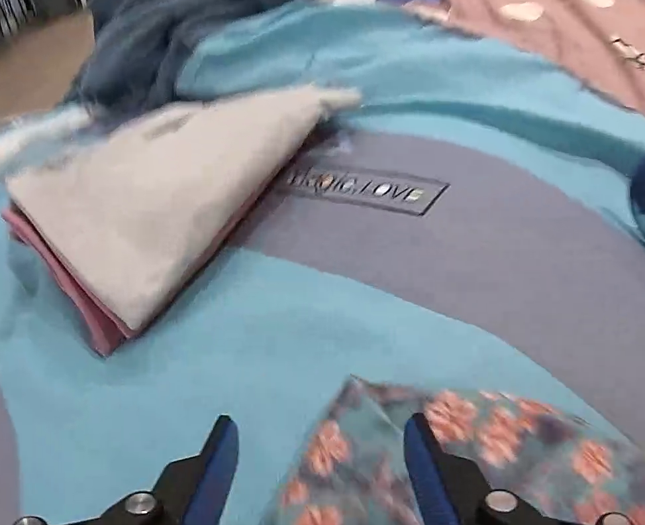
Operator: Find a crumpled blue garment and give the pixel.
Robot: <183, 1>
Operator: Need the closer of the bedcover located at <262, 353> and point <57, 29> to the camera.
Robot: the bedcover located at <262, 353>
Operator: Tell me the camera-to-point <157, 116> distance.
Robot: 43.8 centimetres
